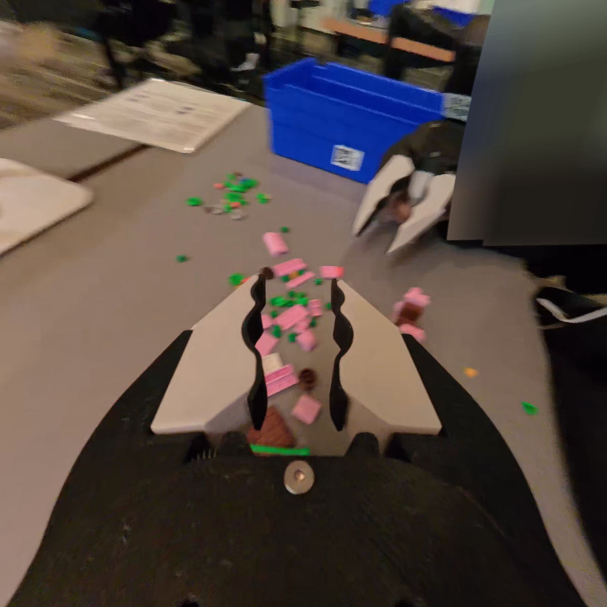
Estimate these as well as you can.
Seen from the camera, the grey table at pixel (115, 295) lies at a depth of twenty-four centimetres.
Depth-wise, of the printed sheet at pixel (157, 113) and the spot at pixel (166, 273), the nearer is the spot at pixel (166, 273).
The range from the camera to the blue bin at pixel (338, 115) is thirty-six centimetres.
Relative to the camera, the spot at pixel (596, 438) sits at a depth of nineteen centimetres.
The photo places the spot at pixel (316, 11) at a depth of four hundred thirteen centimetres.
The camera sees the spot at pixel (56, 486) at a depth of fifteen centimetres.
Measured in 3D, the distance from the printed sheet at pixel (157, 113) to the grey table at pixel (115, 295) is forty-three centimetres.
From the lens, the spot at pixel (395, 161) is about twenty-seven centimetres away.
